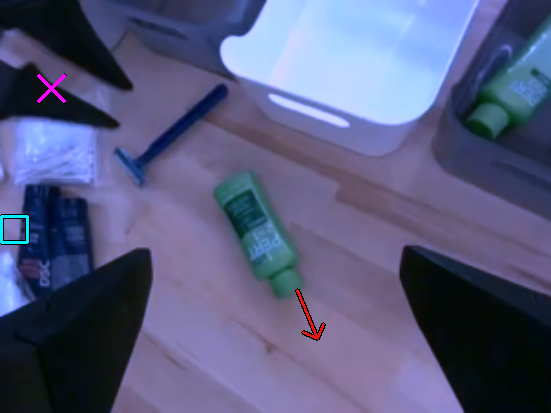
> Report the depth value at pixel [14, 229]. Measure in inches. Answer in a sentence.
Seen from the camera, pixel [14, 229] lies at a depth of 13.5 inches.
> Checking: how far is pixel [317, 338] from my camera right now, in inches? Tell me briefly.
The camera is separated from pixel [317, 338] by 10.9 inches.
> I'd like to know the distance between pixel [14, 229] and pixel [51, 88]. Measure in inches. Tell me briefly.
The 3D distance between pixel [14, 229] and pixel [51, 88] comes to 8.3 inches.
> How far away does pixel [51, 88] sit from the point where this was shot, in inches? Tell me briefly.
By my estimate, pixel [51, 88] is 7.8 inches from the camera.
